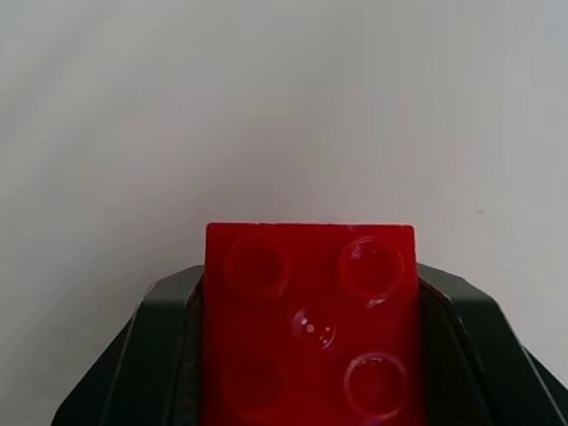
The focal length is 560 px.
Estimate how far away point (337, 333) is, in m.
0.079
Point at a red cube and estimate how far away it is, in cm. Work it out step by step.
Position in the image: (309, 332)
Opposite edges: (204, 332), (420, 335)
Span in pixels = sqrt((420 - 204)^2 + (335 - 332)^2) = 216 px
Actual span ≈ 3.1 cm
Depth = focal length * actual span / span in pixels = 560 * 3.1 / 216 = 8.0 cm
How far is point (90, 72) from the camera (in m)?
0.129
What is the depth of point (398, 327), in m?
0.079
